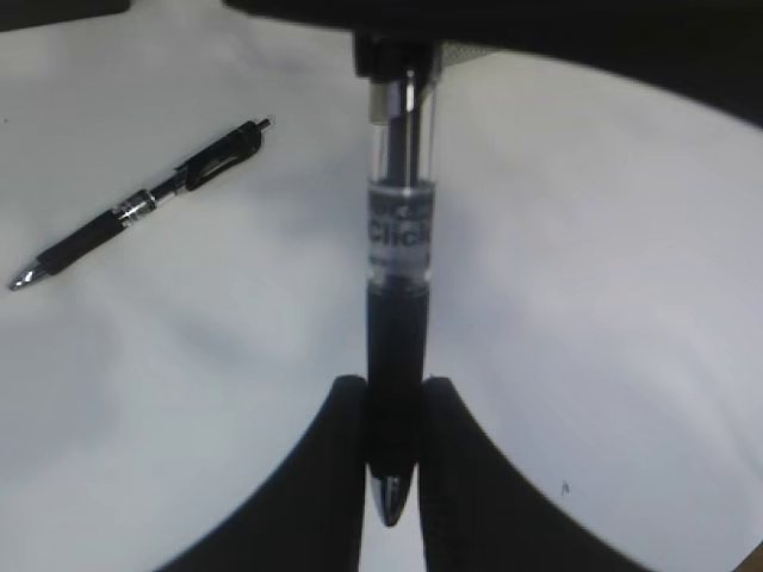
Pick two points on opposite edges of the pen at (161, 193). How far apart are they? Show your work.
Real size ≈ 15.0 cm
Opposite edges: (11, 290), (271, 124)
Apparent size = √((271 − 11)² + (290 − 124)²) = 308 px
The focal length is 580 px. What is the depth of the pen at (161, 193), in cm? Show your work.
Distance = focal length × real size / apparent size = 580 × 15.0 / 308 = 28.2 cm
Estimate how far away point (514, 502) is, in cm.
7.6
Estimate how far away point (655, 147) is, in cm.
41.4
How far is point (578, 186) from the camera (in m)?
0.383
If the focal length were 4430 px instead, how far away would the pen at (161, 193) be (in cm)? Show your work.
Distance = focal length × real size / apparent size = 4430 × 15.0 / 308 = 215.7 cm
